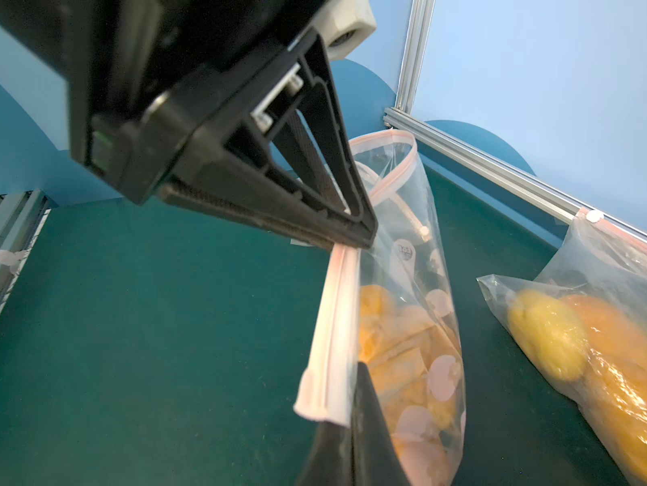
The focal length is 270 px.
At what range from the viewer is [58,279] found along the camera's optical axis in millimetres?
353

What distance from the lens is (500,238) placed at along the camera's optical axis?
45.3 cm

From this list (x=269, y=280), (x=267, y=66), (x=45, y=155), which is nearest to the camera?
(x=267, y=66)

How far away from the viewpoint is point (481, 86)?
50.2cm

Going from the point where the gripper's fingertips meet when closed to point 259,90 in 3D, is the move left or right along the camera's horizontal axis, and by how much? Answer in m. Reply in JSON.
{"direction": "left", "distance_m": 0.027}

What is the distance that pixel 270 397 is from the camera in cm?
25.8

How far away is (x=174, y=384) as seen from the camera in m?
0.264

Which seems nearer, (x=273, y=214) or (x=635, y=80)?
(x=273, y=214)

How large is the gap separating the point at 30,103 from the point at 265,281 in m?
0.410

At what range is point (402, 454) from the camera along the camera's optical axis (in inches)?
6.00

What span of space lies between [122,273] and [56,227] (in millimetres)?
158

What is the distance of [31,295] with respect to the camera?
0.334 meters

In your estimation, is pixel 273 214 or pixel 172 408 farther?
pixel 172 408

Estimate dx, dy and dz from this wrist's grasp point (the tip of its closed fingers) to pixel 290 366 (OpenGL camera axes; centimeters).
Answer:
(-4.0, -6.7, -18.2)

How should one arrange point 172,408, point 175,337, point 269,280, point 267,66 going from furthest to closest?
1. point 269,280
2. point 175,337
3. point 172,408
4. point 267,66

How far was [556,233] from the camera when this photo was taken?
0.416 m

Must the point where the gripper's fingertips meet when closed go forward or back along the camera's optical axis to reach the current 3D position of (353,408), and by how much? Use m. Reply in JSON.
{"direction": "back", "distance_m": 0.022}

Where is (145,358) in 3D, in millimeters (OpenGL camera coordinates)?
(-170, -103, -283)

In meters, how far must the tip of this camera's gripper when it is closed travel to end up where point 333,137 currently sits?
0.090

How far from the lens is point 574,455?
22.4 centimetres

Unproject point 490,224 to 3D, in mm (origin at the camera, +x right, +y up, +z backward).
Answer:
(312, 33, -482)

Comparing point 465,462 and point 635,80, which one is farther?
point 635,80

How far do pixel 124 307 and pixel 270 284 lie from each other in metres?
0.159

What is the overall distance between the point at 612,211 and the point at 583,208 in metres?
0.048

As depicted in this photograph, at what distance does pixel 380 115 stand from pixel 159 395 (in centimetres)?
67.0

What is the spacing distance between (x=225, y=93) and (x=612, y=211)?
0.539m

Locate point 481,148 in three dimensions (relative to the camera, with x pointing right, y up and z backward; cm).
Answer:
(32.8, 18.2, -52.9)
